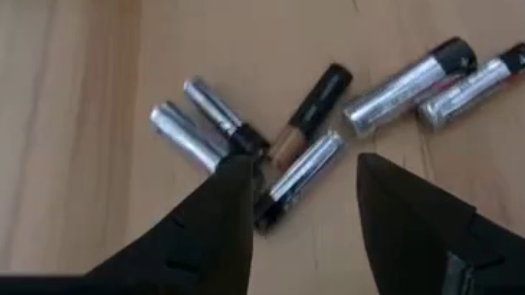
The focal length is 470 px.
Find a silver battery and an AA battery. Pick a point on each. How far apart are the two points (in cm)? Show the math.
Silver battery: at (318, 156), depth ≈ 16.1 cm
AA battery: at (475, 87), depth ≈ 15.8 cm
Gap in the image plane ≈ 5.8 cm
Depth gap = 16.1 - 15.8 = 0.3 cm
Total distance = √(gap in the image plane² + depth gap²) = √(5.8² + 0.3²) = 5.8 cm
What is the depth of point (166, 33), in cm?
21.0
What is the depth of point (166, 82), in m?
0.198
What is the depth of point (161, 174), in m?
0.179
